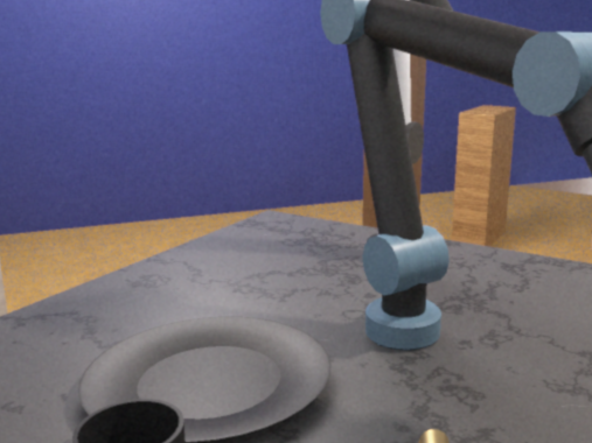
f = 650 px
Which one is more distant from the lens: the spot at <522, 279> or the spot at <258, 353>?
spot at <522, 279>
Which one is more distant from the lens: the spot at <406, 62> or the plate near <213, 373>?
spot at <406, 62>
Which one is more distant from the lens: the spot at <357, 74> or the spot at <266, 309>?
spot at <266, 309>
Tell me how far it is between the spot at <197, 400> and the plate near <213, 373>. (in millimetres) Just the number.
53
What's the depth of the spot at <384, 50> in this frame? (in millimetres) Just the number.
749
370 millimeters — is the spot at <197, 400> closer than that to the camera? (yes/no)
no
